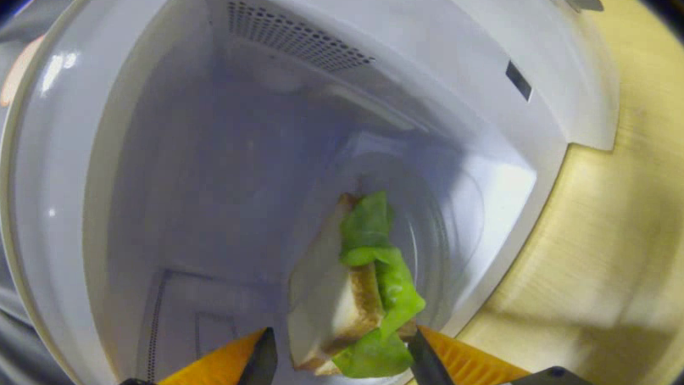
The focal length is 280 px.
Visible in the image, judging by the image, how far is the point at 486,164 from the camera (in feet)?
0.498

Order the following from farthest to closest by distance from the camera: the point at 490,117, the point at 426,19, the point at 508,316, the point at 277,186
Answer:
the point at 277,186
the point at 508,316
the point at 490,117
the point at 426,19

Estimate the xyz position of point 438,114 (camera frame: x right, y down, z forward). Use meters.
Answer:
(0.047, -0.045, 0.123)

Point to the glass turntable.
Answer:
(449,220)

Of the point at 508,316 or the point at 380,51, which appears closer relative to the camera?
the point at 380,51

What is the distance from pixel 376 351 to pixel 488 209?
109 mm

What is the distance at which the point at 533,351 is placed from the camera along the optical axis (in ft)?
0.376

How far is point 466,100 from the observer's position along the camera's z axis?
0.307ft

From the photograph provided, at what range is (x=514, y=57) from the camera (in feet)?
0.286

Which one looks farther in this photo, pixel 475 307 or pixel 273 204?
pixel 273 204

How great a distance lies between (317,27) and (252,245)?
0.260 meters

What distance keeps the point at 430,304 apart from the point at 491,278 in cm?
4.5

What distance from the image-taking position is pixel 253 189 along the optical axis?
26.3 cm

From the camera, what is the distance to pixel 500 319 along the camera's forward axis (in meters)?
0.148

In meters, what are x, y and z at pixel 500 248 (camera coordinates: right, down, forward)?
(0.091, 0.034, 0.133)

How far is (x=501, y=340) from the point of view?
0.139 m

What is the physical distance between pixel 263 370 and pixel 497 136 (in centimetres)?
16.9

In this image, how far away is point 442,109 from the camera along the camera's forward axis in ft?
0.375
